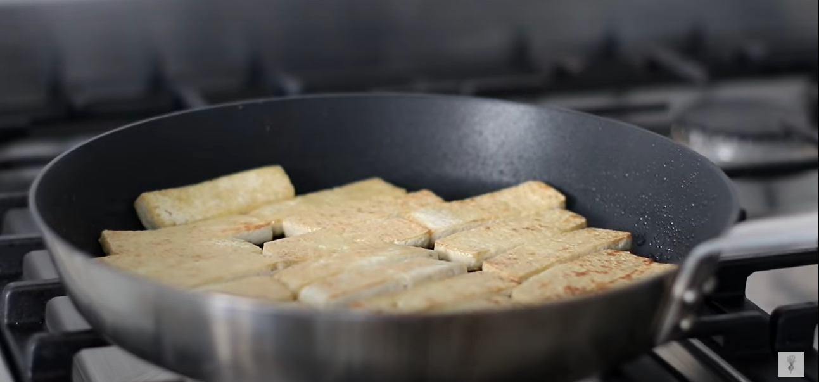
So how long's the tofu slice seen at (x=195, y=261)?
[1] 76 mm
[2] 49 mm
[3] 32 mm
1

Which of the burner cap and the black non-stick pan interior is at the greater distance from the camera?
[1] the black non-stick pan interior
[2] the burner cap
2

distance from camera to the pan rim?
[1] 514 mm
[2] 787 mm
1

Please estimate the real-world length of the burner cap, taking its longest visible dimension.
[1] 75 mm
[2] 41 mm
1

